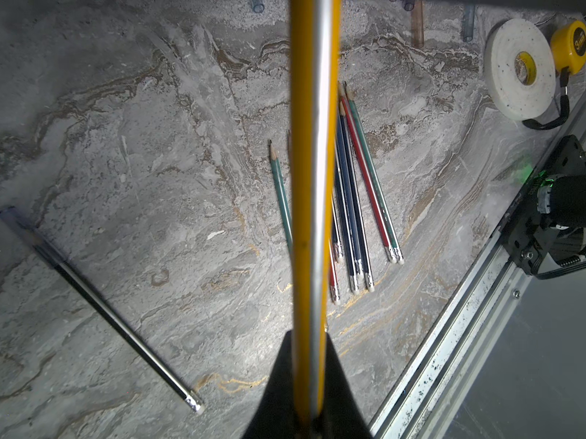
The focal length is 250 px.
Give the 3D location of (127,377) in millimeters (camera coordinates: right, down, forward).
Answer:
(-127, 114, 206)

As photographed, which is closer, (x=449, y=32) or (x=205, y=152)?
(x=205, y=152)

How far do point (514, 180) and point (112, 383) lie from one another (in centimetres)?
47.2

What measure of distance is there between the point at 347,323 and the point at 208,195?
17.7cm

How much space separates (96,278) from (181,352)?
0.085m

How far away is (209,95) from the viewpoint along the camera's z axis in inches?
8.35

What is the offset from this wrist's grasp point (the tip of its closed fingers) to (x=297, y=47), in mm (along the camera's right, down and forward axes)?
(-6, -72, -59)

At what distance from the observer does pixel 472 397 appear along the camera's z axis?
288 mm

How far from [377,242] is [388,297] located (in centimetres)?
5.8

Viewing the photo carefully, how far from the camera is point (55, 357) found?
19.5 cm

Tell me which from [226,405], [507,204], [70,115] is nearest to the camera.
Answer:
[70,115]

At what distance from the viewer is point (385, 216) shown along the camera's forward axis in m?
0.253

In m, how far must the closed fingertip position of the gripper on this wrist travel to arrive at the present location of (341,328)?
0.167

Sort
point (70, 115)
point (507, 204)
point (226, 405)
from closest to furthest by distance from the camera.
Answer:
point (70, 115), point (226, 405), point (507, 204)

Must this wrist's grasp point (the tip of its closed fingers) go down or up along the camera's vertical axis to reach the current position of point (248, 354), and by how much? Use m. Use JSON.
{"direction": "down", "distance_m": 0.066}

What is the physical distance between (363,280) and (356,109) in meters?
0.164

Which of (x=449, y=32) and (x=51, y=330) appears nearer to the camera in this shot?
(x=51, y=330)

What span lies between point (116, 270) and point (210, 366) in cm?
10.5

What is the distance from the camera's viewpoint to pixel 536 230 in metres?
0.293

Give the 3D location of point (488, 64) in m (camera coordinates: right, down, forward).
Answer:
(0.245, -0.181, 0.280)

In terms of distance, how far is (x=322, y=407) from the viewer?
65 mm

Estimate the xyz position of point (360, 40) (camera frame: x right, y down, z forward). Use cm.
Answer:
(7.1, -17.6, 24.4)

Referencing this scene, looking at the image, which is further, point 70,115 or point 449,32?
point 449,32

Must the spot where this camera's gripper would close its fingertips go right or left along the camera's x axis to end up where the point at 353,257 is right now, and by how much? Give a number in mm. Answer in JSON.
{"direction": "right", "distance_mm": 54}

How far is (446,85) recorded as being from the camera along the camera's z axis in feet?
0.893

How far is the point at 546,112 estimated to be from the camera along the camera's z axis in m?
0.315

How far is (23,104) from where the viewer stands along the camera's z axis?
0.604 feet
